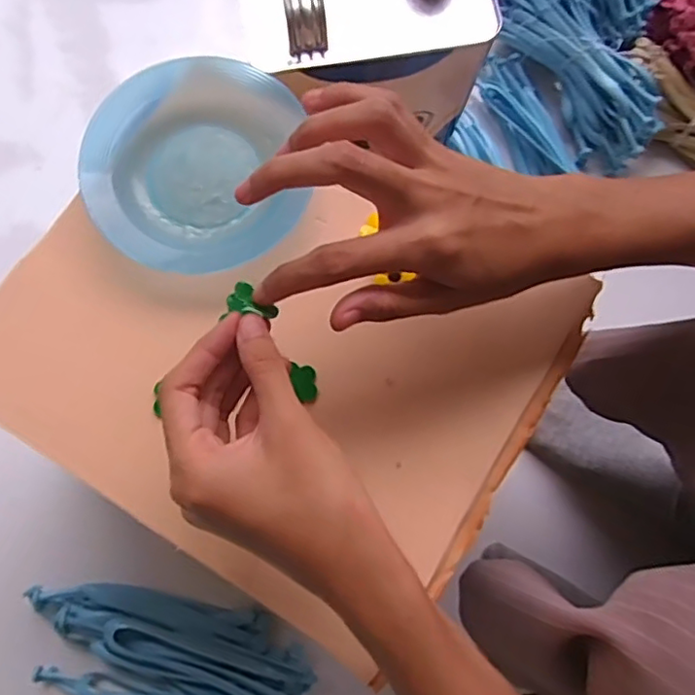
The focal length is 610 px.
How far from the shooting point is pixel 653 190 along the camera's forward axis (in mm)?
291

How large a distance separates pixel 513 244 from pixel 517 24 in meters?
0.44

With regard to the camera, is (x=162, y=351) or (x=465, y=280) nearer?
(x=465, y=280)

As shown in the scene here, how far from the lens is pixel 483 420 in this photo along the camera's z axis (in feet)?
1.10

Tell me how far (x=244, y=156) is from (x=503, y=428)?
21.1 cm

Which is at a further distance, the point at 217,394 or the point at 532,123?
the point at 532,123

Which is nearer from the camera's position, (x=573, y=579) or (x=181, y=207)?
(x=181, y=207)

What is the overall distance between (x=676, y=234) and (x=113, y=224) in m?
0.28

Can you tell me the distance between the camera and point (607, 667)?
0.25 meters

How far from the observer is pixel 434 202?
0.804ft

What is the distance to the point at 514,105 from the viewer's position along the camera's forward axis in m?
0.61

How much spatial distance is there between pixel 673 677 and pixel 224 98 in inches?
13.12

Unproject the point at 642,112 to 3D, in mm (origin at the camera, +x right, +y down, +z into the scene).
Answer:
(271, -220, 568)

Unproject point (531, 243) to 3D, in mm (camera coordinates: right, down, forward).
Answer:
(79, -46, 268)

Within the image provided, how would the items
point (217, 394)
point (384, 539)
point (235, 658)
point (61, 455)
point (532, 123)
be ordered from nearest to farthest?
point (384, 539)
point (217, 394)
point (61, 455)
point (235, 658)
point (532, 123)

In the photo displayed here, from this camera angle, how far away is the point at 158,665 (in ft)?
1.68

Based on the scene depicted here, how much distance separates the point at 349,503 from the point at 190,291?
16.4 centimetres

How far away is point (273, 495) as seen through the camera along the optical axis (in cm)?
23.3

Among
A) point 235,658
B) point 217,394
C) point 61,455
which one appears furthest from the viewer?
point 235,658

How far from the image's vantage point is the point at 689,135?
600mm

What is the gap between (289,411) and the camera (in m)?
0.25

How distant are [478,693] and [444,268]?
0.530 ft

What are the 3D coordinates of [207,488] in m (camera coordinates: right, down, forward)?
(-0.054, 0.053, 0.235)
